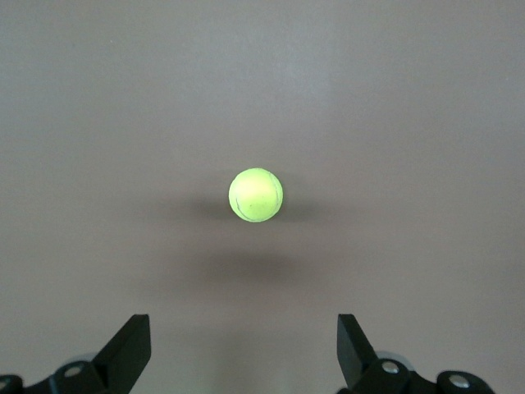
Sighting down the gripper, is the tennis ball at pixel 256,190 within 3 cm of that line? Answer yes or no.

No.

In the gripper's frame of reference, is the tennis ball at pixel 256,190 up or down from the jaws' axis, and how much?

Up by 5.5 cm.

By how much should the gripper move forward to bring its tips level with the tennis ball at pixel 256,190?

About 21.2 cm.

